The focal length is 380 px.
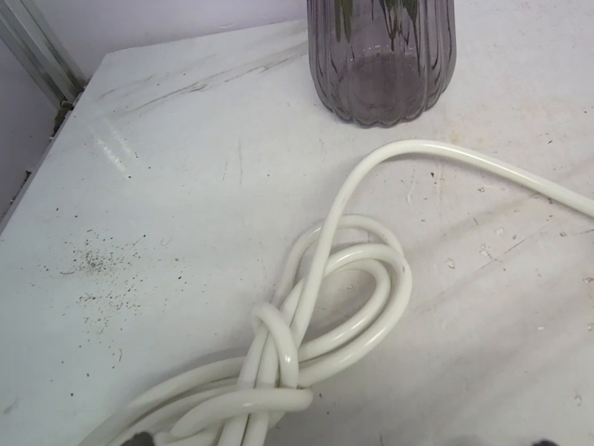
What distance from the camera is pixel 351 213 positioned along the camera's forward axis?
8.94 inches

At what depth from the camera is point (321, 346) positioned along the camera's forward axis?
6.01 inches

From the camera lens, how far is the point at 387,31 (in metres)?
0.22

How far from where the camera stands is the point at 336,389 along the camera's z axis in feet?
0.55

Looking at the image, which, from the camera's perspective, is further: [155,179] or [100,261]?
[155,179]

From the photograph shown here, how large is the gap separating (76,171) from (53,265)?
0.284 ft

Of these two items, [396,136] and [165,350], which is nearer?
[165,350]

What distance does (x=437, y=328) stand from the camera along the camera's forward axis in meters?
0.17

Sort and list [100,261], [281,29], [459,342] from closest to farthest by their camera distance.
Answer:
[459,342], [100,261], [281,29]

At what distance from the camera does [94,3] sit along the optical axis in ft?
1.31

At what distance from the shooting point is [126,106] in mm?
365

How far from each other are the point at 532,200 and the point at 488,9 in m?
0.21

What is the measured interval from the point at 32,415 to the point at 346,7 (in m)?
0.26

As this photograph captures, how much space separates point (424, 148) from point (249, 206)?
115mm

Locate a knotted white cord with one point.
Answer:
(280, 359)

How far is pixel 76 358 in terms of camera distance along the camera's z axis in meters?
0.21

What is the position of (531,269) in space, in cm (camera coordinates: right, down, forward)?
(11.8, 2.2, 17.7)

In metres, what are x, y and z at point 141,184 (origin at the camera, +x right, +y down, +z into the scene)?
(-0.109, -0.025, 0.293)
